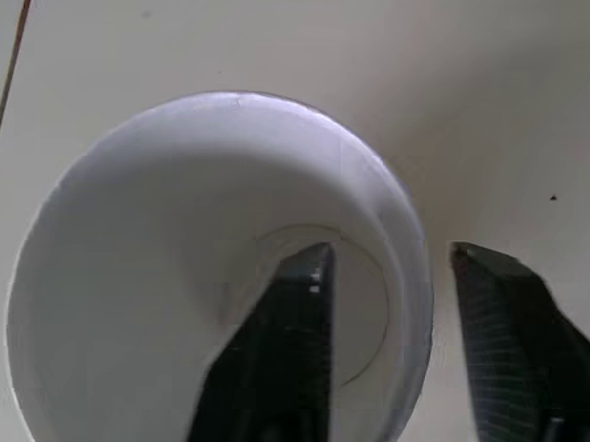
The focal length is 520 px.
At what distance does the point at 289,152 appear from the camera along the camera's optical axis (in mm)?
96

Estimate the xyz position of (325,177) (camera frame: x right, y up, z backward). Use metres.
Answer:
(0.006, 0.008, -0.099)

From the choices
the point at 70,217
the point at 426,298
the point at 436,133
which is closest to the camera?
the point at 426,298

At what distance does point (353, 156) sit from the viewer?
0.085 metres

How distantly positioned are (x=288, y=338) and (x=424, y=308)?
2.0cm

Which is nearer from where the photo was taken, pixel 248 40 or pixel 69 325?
pixel 69 325

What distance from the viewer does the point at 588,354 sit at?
0.064 metres

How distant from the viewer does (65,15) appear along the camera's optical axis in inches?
7.57

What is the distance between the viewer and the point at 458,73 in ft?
0.523

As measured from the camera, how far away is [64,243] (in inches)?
3.66

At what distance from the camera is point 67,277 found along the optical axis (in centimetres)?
9.4

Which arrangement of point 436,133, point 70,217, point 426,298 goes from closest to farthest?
point 426,298, point 70,217, point 436,133

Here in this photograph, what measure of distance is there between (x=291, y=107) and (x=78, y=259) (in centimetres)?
4.6

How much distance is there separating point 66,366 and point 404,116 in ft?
0.380

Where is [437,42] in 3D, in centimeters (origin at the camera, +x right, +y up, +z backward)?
(4.5, 5.7, -16.3)

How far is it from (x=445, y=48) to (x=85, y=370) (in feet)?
0.444

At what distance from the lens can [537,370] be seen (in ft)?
0.199

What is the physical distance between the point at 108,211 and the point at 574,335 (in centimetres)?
8.0

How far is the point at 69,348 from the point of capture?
0.299 feet

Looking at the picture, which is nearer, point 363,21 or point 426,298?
point 426,298

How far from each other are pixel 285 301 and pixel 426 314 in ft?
0.068

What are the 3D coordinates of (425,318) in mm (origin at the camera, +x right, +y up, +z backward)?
(19, -14, -74)
